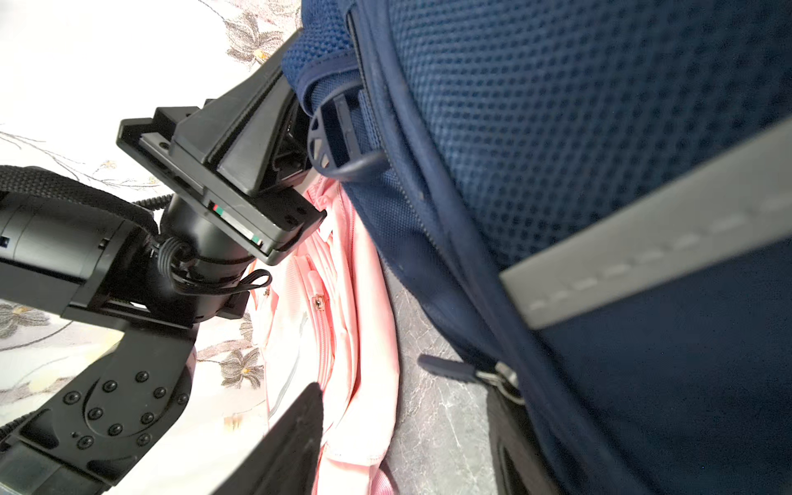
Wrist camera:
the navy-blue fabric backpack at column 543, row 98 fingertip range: 91 mm
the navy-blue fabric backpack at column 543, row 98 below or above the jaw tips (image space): above
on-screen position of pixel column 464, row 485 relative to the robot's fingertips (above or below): below
